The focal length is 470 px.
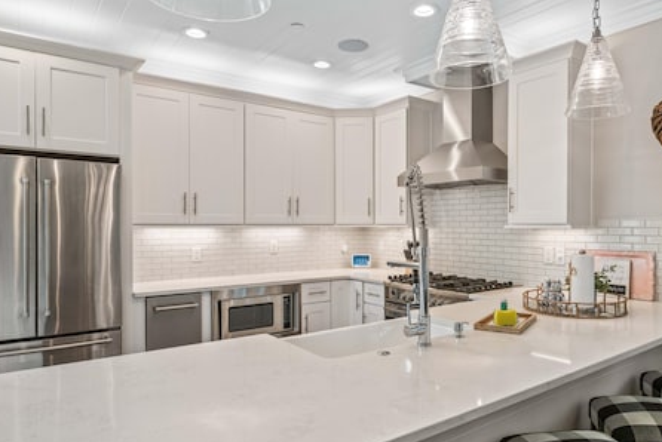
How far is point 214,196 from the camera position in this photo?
4.01 metres

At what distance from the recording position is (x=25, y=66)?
10.0 feet

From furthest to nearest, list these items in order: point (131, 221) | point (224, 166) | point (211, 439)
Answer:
point (224, 166)
point (131, 221)
point (211, 439)

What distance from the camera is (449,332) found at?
6.79ft

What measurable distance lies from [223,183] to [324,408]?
314 cm

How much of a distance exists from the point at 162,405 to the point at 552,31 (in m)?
3.28

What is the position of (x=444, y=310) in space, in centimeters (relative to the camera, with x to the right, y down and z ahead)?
(61, 48, 242)

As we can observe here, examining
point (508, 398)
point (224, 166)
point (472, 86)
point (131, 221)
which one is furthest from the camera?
point (224, 166)

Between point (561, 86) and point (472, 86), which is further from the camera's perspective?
point (561, 86)

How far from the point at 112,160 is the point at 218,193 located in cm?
92

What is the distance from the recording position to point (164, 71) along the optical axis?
13.6 feet

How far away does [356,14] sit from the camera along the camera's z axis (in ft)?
10.0

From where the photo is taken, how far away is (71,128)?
3159 mm

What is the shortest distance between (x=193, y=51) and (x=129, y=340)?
224cm

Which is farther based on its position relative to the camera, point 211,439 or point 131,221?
point 131,221

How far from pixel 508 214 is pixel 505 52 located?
1.79 metres

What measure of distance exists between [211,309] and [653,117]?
10.8ft

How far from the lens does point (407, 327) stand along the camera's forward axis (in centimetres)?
168

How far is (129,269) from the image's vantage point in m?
3.28

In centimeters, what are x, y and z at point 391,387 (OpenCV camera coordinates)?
(17, 46, 128)

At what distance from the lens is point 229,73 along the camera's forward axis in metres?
4.36

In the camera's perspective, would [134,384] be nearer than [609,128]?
Yes

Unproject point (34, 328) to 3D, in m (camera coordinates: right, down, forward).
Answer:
(-1.72, 0.63, 2.97)
